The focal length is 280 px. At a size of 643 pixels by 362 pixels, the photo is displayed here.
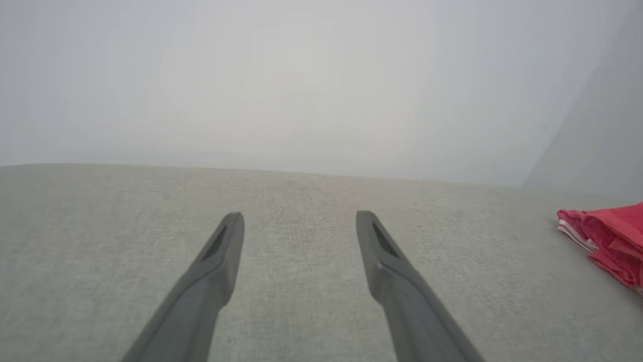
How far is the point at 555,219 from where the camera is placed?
340 mm

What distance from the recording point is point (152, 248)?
210 mm

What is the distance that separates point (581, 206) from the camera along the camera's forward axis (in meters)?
0.377

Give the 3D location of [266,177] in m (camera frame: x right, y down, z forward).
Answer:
(-0.064, -0.004, 0.327)

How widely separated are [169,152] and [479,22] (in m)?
0.570

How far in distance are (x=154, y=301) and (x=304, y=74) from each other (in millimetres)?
385

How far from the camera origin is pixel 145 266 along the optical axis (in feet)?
0.641

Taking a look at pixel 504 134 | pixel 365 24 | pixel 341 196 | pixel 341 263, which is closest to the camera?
pixel 341 263

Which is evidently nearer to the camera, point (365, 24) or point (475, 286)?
point (475, 286)

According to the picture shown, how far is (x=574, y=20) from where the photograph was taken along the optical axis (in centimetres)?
50.5

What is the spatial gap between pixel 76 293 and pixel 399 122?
517mm

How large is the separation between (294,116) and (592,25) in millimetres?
588

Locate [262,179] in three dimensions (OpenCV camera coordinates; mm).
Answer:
(-68, -1, 321)

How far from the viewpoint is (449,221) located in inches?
11.85

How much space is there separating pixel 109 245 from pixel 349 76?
16.04 inches

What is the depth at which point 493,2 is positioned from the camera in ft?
1.491

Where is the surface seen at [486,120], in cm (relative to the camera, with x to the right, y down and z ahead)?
(33.7, -12.3, 58.8)

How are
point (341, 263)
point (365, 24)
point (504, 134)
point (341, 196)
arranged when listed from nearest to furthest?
point (341, 263)
point (341, 196)
point (365, 24)
point (504, 134)

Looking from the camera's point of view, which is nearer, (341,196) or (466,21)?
(341,196)

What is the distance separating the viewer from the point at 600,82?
2.001 ft

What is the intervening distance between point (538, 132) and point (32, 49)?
36.75 inches

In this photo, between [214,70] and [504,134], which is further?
[504,134]

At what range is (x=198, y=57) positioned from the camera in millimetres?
405
